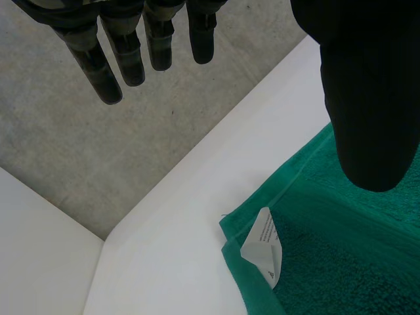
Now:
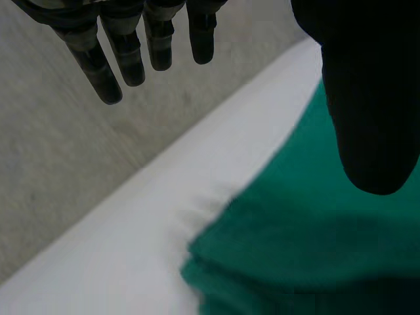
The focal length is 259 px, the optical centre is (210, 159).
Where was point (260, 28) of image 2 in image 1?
out of view
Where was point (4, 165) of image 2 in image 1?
[150, 84]
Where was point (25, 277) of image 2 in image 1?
[179, 173]
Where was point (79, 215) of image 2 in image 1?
[208, 127]
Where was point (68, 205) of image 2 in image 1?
[199, 118]
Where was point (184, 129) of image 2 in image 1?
[297, 39]
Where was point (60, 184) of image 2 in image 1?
[192, 100]
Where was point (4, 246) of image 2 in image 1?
[157, 151]
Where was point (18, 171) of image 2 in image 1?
[160, 89]
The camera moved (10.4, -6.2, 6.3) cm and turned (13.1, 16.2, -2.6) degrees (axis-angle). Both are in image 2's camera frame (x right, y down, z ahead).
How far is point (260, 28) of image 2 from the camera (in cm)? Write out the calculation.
Match in image 1: out of view, so can't triangulate
Depth by eye: about 79.8 cm
